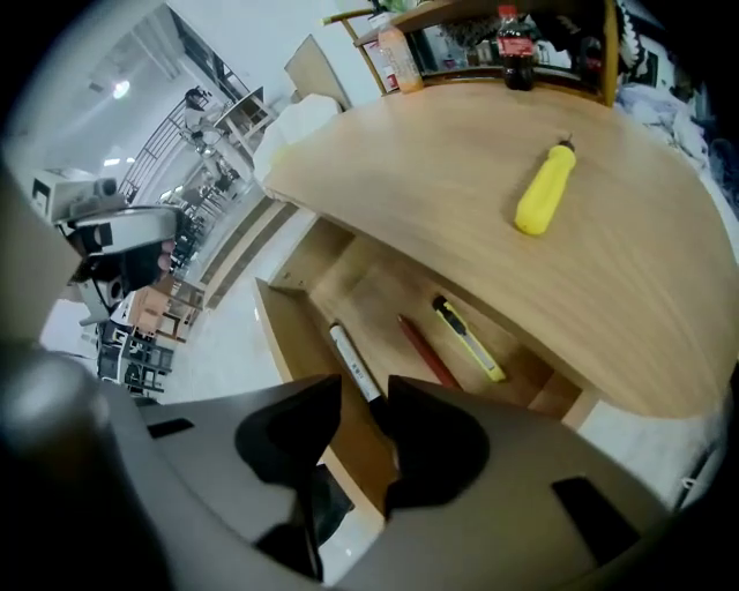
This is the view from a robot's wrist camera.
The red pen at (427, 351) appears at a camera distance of 6.6 inches.
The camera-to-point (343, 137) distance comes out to 10.8 inches.
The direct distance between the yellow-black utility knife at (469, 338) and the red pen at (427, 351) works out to 1.7 inches.
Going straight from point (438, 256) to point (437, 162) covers 4.0 inches.
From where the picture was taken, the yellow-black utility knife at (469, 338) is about 6.1 inches away.
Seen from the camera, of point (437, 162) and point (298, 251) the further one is point (298, 251).
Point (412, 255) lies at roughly 3.9 inches from the camera.
